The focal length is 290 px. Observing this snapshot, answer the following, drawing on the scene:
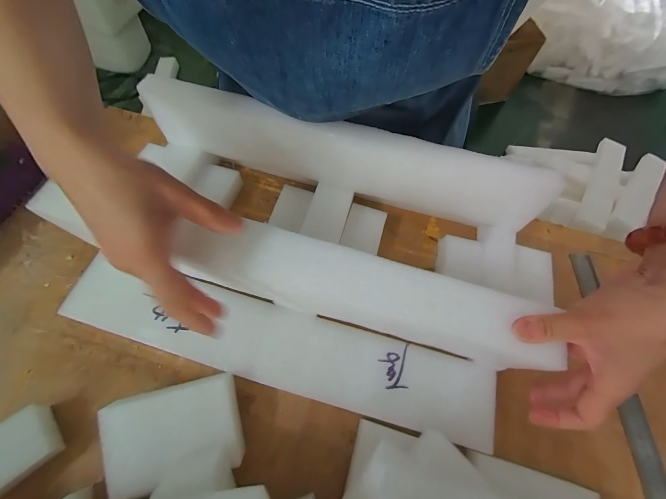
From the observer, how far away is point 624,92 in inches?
60.00

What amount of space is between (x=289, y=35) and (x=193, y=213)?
137 mm

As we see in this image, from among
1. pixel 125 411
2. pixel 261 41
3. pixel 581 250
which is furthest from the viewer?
pixel 581 250

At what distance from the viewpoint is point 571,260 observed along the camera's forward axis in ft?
1.328

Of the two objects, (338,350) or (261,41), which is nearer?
(261,41)

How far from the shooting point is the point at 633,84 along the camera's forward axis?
4.956 feet

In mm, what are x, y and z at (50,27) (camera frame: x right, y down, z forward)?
(-213, -167, 215)

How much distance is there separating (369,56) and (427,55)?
35 millimetres

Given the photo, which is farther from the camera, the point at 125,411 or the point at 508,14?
the point at 125,411

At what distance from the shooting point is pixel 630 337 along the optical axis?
0.196 metres

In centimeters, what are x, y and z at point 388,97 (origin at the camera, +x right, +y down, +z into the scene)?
(4.3, -11.7, 21.9)

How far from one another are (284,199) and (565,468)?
1.450 feet

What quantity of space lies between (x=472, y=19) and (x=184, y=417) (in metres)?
0.383

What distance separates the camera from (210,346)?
0.997ft

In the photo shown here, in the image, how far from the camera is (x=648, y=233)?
20.9 centimetres

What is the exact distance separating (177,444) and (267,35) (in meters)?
0.343

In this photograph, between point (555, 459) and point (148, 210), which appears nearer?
point (148, 210)

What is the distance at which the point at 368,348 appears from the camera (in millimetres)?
318

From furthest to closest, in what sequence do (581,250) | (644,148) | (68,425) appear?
(644,148), (581,250), (68,425)

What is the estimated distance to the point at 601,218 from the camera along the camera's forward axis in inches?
36.95

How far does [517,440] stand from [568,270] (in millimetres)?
240

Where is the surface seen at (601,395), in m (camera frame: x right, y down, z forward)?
(0.198, 0.108, 0.211)

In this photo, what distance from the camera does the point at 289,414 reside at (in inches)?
12.28
